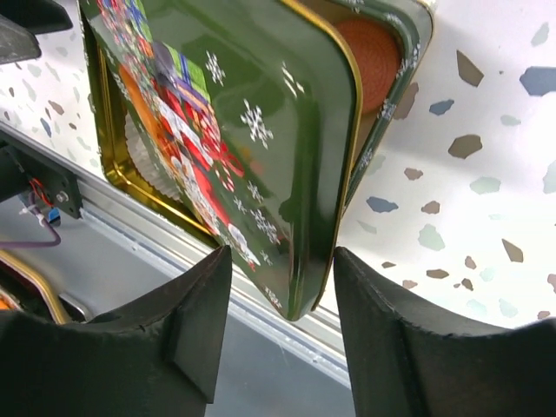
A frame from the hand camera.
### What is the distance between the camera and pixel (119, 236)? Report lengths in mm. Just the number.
407

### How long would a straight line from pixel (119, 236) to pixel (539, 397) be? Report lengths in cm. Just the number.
43.5

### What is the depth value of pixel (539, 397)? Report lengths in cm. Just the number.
3.4

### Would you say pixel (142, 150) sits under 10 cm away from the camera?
no

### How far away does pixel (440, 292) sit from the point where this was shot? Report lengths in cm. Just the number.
23.4

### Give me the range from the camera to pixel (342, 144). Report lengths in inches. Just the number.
3.8

